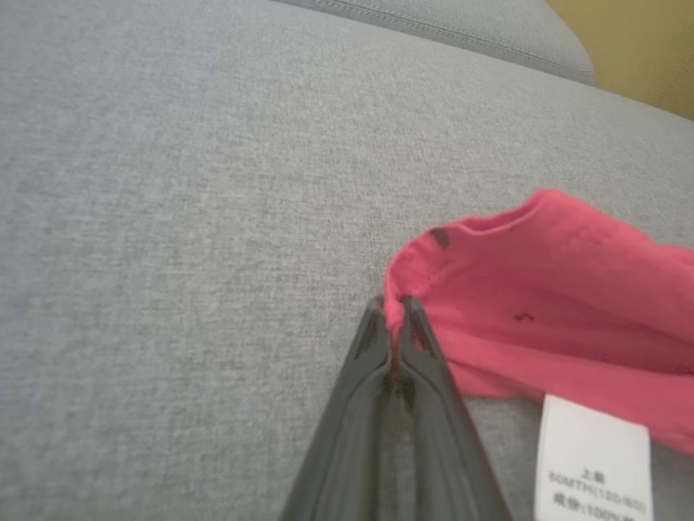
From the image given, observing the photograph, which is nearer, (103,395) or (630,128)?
(103,395)

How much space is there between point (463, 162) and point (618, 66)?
1.841ft

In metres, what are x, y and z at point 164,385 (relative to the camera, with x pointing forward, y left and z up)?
(0.084, 0.041, -0.029)

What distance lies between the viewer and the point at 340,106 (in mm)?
163

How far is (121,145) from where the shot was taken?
0.125 m

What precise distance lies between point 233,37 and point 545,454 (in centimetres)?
21.8

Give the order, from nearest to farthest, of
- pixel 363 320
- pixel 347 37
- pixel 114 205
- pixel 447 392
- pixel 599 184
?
1. pixel 447 392
2. pixel 363 320
3. pixel 114 205
4. pixel 599 184
5. pixel 347 37

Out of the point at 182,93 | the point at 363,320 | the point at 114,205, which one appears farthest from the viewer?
the point at 182,93

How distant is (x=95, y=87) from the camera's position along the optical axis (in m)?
0.140

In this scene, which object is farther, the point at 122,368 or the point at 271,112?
the point at 271,112

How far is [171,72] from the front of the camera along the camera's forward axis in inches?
6.11

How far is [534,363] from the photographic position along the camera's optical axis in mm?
96

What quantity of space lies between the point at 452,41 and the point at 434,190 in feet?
1.213

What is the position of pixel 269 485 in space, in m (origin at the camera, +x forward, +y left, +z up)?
(0.076, 0.017, -0.049)

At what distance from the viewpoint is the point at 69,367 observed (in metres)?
0.083

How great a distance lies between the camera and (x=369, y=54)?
21.0 centimetres

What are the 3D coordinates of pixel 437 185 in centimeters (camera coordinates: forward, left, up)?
(14.3, -3.7, 3.1)

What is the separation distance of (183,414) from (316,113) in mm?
124

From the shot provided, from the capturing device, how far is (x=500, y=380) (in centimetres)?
9.6

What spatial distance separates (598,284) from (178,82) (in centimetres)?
16.8

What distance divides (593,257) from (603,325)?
28 mm

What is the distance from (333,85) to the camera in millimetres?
174

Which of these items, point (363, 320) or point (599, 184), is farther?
point (599, 184)
